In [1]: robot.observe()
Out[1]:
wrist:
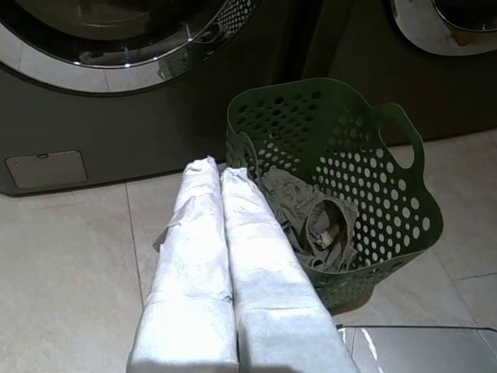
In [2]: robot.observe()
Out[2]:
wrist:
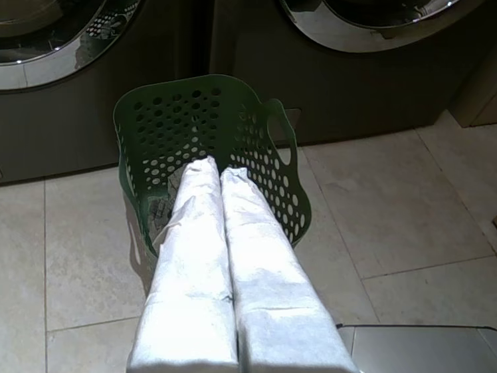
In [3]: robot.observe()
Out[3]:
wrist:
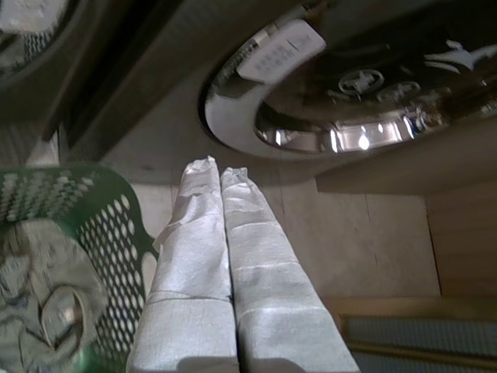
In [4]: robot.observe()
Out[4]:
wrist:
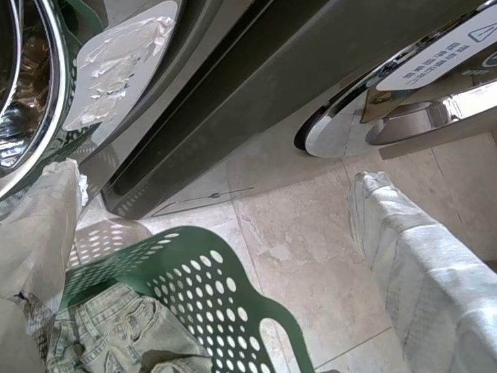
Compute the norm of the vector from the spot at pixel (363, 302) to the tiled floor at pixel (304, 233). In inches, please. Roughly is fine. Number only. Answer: 9
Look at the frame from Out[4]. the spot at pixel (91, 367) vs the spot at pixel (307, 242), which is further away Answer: spot at pixel (307, 242)
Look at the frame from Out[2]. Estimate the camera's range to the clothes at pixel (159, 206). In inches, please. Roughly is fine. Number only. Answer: 38
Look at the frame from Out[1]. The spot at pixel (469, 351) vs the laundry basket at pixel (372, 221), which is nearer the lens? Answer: spot at pixel (469, 351)
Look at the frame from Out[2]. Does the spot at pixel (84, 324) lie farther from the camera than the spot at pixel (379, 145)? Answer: No.
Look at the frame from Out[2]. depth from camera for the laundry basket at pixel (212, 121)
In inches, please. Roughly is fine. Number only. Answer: 37
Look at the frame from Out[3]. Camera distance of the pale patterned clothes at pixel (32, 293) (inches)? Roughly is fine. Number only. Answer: 29
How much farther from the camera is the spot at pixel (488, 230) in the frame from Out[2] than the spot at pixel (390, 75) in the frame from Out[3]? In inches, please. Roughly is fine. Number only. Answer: 19
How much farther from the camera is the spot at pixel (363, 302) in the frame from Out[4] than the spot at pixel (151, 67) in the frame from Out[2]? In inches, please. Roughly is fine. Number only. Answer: 7
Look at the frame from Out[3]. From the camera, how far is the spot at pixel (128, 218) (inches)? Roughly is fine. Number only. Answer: 25
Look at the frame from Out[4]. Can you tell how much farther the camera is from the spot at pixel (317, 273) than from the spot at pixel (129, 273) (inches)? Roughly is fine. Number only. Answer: 15
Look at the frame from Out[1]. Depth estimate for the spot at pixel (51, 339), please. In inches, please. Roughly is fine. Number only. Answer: 31
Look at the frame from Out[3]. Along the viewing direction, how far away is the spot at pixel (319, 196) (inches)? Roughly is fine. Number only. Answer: 52
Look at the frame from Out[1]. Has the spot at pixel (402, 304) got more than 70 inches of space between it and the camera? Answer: No.
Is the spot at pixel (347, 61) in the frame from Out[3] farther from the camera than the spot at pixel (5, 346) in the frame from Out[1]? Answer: No.
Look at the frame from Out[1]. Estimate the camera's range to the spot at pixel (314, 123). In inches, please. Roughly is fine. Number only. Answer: 38
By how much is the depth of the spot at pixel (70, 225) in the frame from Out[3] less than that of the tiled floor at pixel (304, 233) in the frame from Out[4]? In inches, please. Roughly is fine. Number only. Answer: 10
